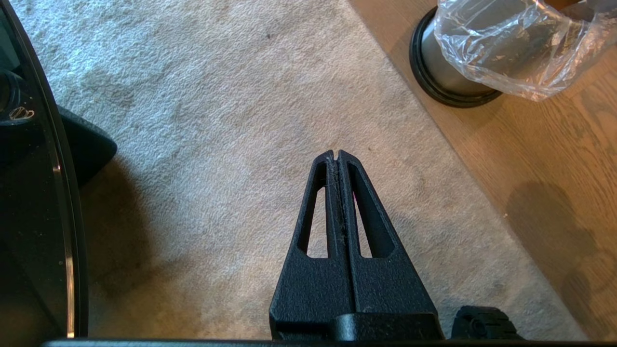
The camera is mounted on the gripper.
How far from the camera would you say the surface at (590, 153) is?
66.4 cm.
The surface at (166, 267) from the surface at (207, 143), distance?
26.5 cm.
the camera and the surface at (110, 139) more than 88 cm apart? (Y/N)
N.
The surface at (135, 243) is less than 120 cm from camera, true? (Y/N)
Y.
